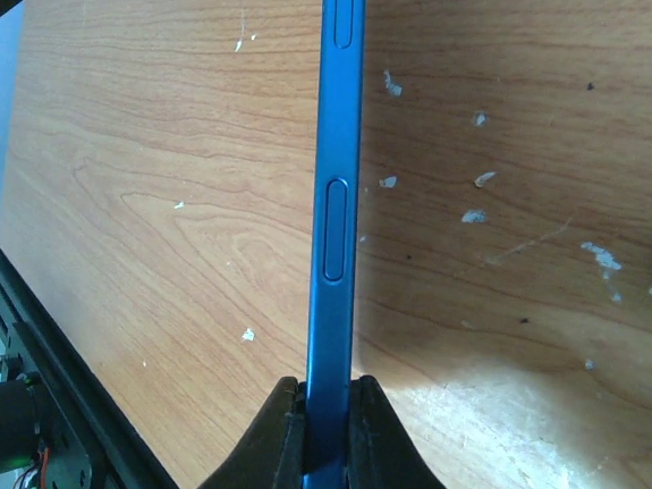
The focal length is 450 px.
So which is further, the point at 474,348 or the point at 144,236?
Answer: The point at 144,236
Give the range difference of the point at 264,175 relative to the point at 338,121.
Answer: 109 millimeters
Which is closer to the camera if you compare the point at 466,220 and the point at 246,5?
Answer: The point at 466,220
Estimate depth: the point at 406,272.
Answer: 139 millimeters
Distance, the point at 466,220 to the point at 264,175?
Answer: 90 millimeters
